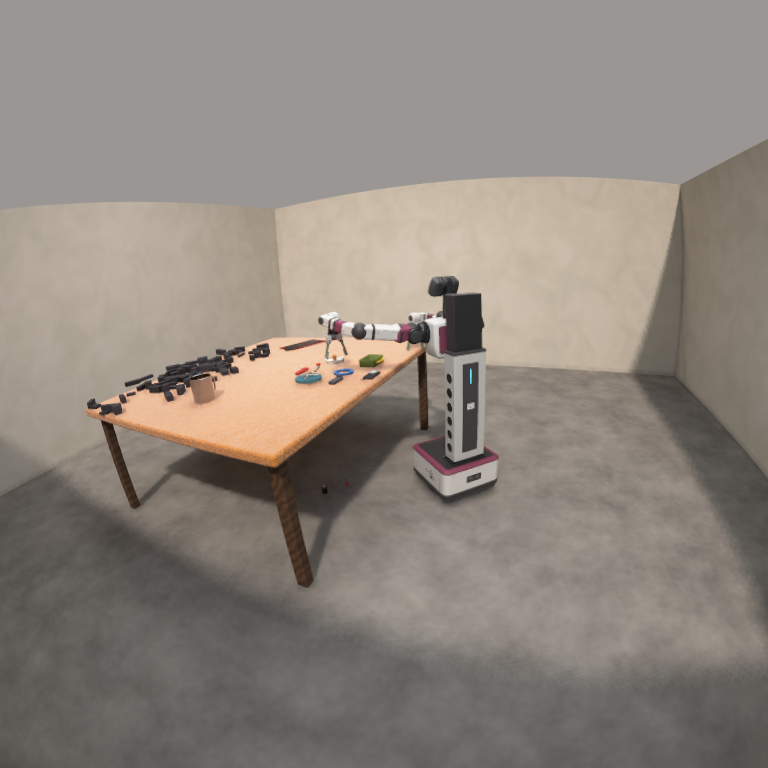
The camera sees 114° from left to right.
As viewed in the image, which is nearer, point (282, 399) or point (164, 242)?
point (282, 399)

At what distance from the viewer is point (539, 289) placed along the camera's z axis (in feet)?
14.242

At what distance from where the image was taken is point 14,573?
1320mm

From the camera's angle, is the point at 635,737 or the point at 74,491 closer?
the point at 635,737

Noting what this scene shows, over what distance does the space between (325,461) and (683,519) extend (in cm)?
239.7

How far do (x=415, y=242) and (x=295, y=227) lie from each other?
1.910m

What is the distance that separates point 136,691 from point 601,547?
2.167m

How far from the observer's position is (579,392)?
3675 mm

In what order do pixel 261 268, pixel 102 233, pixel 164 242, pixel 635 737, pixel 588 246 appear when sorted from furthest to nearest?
pixel 261 268, pixel 588 246, pixel 164 242, pixel 102 233, pixel 635 737

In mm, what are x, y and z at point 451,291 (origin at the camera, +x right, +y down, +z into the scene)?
(362, -497, 2003)

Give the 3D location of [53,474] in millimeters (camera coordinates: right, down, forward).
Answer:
(-2970, 813, 2487)

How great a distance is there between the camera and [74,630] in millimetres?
1103

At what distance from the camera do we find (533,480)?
226.1 cm

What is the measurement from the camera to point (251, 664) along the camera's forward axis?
113.2cm

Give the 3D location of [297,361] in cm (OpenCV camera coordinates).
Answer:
(-58.6, -15.2, 255.7)

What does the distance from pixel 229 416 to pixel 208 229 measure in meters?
3.697

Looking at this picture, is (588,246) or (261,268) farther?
(261,268)

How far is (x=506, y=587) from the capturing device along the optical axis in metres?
1.465

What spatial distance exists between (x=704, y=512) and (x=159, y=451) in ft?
13.417

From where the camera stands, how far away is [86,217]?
2.708 m

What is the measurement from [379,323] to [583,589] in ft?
14.514

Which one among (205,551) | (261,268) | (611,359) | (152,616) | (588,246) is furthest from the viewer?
(261,268)

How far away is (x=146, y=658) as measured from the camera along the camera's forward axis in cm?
107.2
